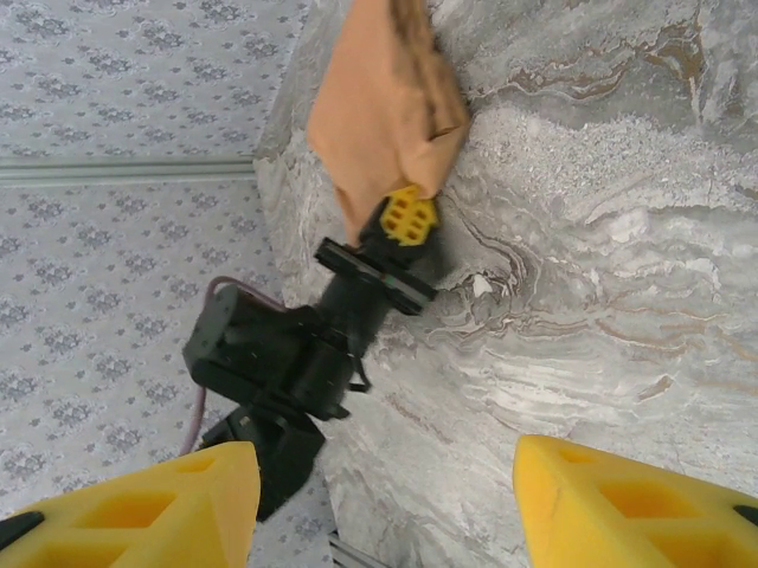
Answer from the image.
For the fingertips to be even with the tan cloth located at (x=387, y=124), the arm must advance 13 inches.
